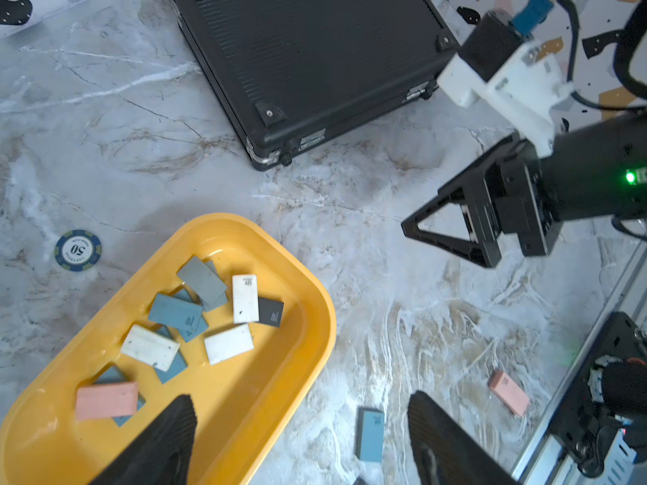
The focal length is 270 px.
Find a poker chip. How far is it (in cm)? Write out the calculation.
Location: (78, 249)
Endpoints: (72, 270), (83, 230)
Size in pixels = sqrt((83 - 72)^2 + (270 - 230)^2) = 41 px
Actual size: about 3.9 cm
Distance = focal length * actual size / size in pixels = 270 * 3.9 / 41 = 25.7 cm
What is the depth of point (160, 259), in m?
0.224
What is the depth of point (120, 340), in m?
0.253
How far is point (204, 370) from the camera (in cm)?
27.0
